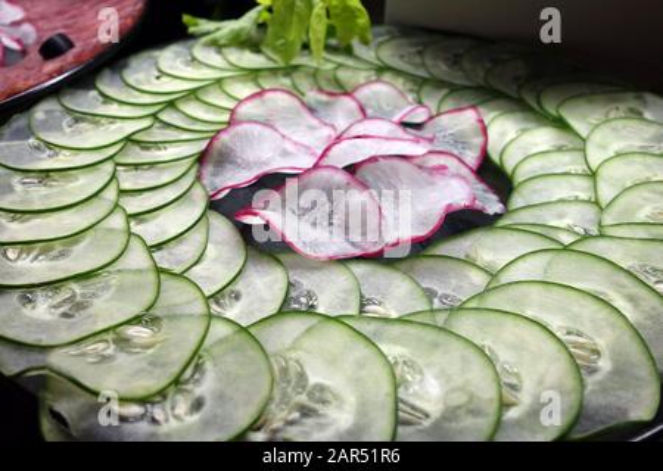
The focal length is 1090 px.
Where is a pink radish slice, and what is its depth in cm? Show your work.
Pixel: (320, 214)
Edges: (239, 211), (380, 224)
Size in the image = sqrt((380 - 239)^2 + (224 - 211)^2) = 142 px
Actual size: about 4.3 cm
Distance = focal length * actual size / size in the image = 1090 * 4.3 / 142 = 33.0 cm
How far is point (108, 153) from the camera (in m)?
0.354
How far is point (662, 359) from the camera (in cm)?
27.8
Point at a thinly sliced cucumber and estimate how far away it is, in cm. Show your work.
Pixel: (183, 404)
Edges: (62, 427), (268, 374)
Size in the image = sqrt((268 - 62)^2 + (427 - 374)^2) = 213 px
Actual size: about 5.2 cm
Distance = focal length * actual size / size in the image = 1090 * 5.2 / 213 = 26.6 cm
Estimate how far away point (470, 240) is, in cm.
32.3
